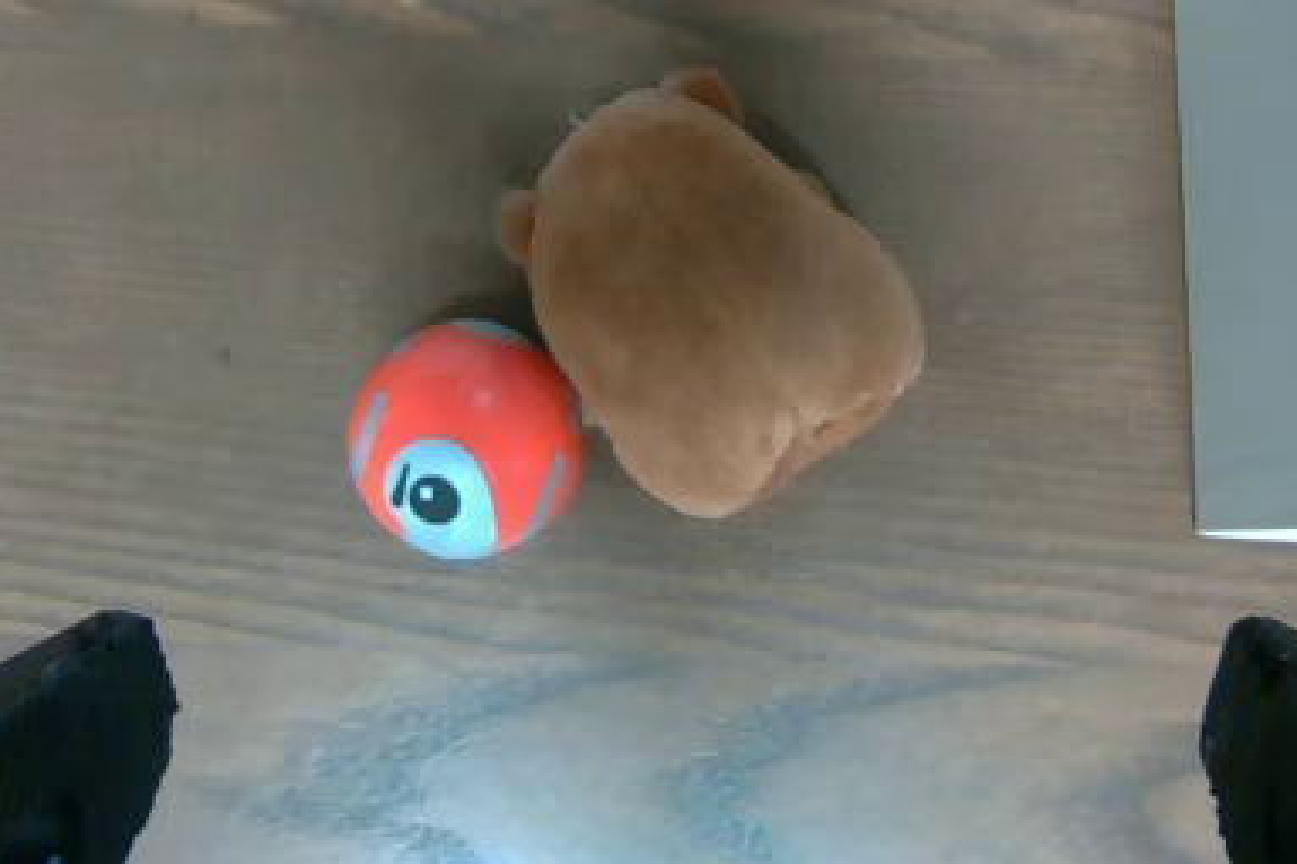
Jaw opening for the orange ball, in metres? Leave out the unit.
Answer: 0.056
How much jaw opening does the brown plush toy require, in metres? Leave out the unit.
Answer: 0.073
How far back from the lens is the orange ball, in metres? Leave out the unit.
Answer: 0.256
What's the camera depth reading for the brown plush toy, in metres? Leave out the unit.
Answer: 0.236
